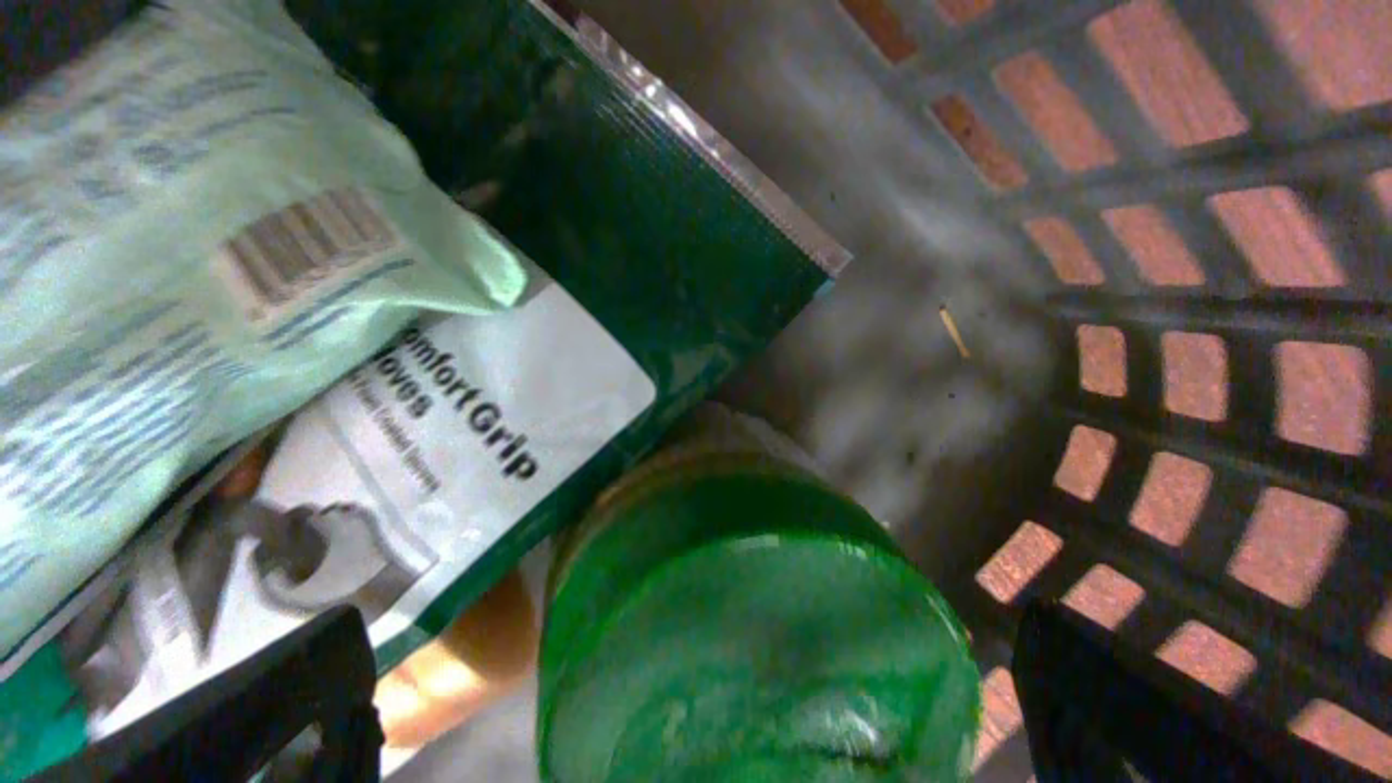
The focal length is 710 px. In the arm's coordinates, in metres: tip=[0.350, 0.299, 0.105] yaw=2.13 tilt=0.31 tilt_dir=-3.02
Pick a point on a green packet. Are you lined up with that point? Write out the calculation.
Green packet: pixel (451, 455)
Going straight down, the gripper lands at: (691, 641)
Gap right in the picture ≈ -0.039 m
Gap up in the picture ≈ 0.015 m
Picture right, in the arm's axes = (cos(yaw), sin(yaw)) = (cos(2.13), sin(2.13)) = (-0.531, 0.848)
Picture up, in the arm's axes = (-sin(yaw), cos(yaw)) = (-0.848, -0.531)
Move = gap right × picture right + gap up × picture up = -0.039 × (-0.531, 0.848) + 0.015 × (-0.848, -0.531) = (0.008, -0.041) m
New position = tip + move = (0.350, 0.299) + (0.008, -0.041) = (0.358, 0.258) m
Length of the move = √(0.008² + (-0.041)²) = 0.042 m
Lined up (within 0.02 m)? 0.042 ≥ 0.02, so no
